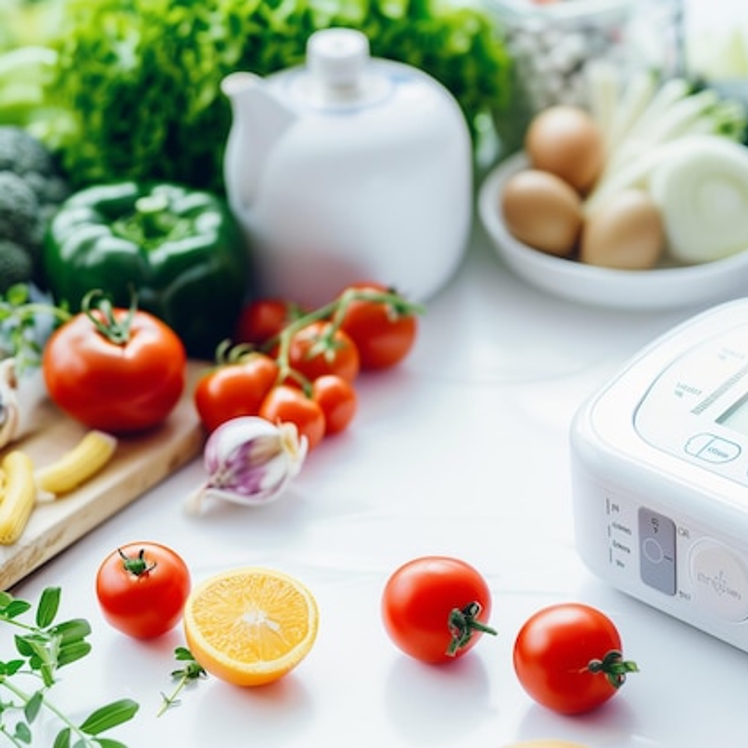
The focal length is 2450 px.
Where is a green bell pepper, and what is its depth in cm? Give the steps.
Location: (153, 257)
Edges: (51, 221), (248, 289)
Span in pixels = sqrt((248 - 51)**2 + (289 - 221)**2) = 208 px
Real span ~ 8.7 cm
Distance from the camera = focal length * real span / span in pixels = 2450 * 8.7 / 208 = 102.5 cm
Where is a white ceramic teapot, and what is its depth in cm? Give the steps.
Location: (348, 173)
Edges: (284, 72), (427, 295)
Span in pixels = sqrt((427 - 284)**2 + (295 - 72)**2) = 265 px
Real span ~ 11.2 cm
Distance from the camera = focal length * real span / span in pixels = 2450 * 11.2 / 265 = 103.5 cm
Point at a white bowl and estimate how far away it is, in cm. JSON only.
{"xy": [637, 282], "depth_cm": 105.3}
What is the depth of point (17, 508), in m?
0.93
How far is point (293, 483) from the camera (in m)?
0.98
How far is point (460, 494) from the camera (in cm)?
96.9
